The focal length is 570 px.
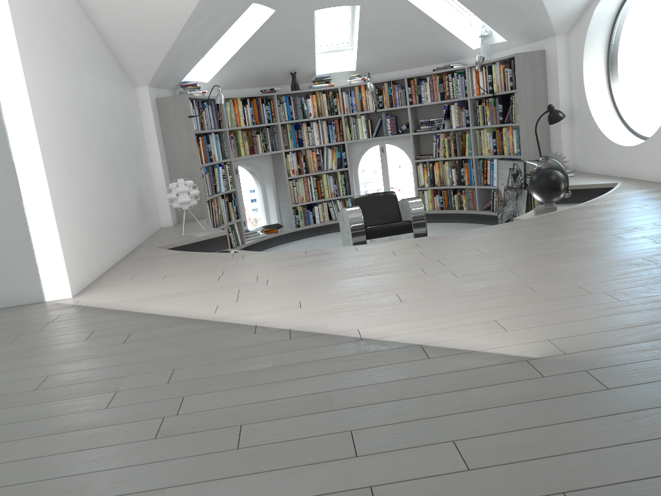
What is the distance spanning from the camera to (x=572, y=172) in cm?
599

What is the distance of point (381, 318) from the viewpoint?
248 centimetres

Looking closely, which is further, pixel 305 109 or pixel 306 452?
pixel 305 109

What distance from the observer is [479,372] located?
1.86m

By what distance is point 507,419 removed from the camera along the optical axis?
1563mm

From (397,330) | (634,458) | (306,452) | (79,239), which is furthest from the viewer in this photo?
(79,239)

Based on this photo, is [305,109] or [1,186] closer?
[1,186]

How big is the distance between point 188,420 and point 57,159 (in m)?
2.47

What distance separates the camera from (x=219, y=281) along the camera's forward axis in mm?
3495

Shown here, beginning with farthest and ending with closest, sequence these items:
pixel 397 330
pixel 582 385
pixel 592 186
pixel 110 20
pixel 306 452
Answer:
pixel 592 186
pixel 110 20
pixel 397 330
pixel 582 385
pixel 306 452

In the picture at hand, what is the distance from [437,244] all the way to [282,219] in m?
4.76

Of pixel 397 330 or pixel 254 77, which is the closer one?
pixel 397 330

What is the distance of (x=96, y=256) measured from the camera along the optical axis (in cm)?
408

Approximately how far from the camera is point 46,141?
350 centimetres

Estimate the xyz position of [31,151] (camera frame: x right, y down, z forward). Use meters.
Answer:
(-1.77, -0.47, 3.39)

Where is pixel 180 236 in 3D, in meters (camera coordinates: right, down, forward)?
(-1.41, 0.06, 5.37)

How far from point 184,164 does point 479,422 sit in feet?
17.4

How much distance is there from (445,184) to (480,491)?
22.5 ft

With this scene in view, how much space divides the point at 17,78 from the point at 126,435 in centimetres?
248

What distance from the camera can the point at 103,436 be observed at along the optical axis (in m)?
1.76

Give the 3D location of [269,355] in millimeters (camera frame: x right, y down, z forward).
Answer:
(-238, 485, 2228)

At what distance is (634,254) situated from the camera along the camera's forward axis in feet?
9.61

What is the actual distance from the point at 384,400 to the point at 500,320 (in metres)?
0.75
